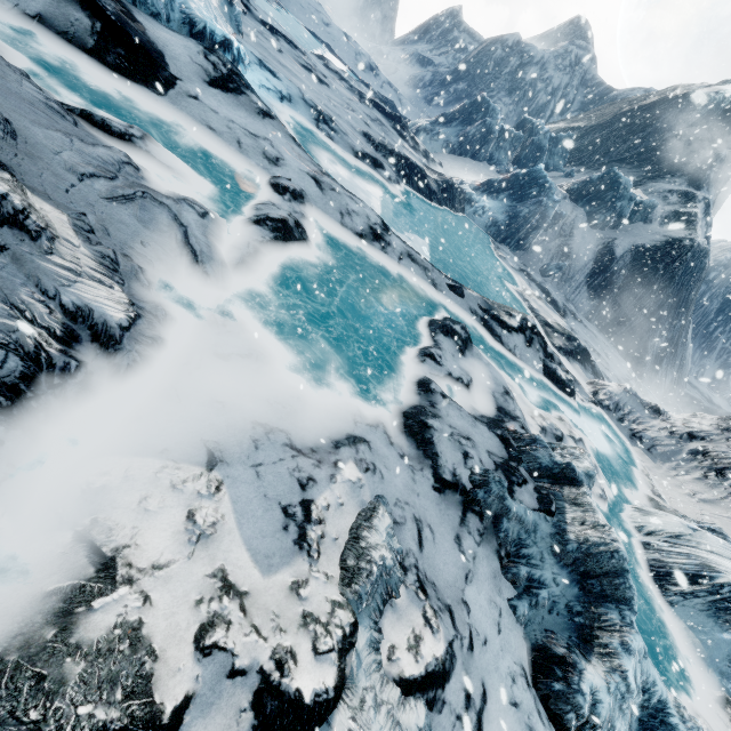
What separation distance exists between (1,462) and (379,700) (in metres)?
3.35

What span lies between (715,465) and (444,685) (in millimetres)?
16826

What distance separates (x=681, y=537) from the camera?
353 inches

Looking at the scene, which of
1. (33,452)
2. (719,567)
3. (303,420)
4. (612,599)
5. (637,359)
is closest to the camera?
(33,452)

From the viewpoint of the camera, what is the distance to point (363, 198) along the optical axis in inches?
545

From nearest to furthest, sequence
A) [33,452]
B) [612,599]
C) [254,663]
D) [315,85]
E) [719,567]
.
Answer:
1. [254,663]
2. [33,452]
3. [612,599]
4. [719,567]
5. [315,85]

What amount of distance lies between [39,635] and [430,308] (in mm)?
9730

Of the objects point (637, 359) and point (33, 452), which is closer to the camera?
point (33, 452)

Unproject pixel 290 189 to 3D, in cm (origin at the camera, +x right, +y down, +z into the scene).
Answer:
(-178, -419, 867)

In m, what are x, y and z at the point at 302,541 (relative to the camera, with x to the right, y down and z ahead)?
(-0.58, 1.62, 3.35)

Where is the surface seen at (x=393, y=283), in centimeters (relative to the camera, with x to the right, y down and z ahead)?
(77, -224, 1001)

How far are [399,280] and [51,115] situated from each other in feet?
24.7

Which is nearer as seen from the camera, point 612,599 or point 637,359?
point 612,599

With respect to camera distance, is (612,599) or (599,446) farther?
(599,446)

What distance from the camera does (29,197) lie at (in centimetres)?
363

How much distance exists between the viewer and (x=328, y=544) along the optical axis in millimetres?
3508

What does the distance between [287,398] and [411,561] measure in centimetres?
241

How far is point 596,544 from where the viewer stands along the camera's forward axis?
5.22 meters

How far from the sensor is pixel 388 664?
10.2ft

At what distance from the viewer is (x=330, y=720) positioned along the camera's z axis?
101 inches

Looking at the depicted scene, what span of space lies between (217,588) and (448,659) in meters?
2.30

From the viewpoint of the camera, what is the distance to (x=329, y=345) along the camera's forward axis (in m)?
6.42

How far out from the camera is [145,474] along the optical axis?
3.13m
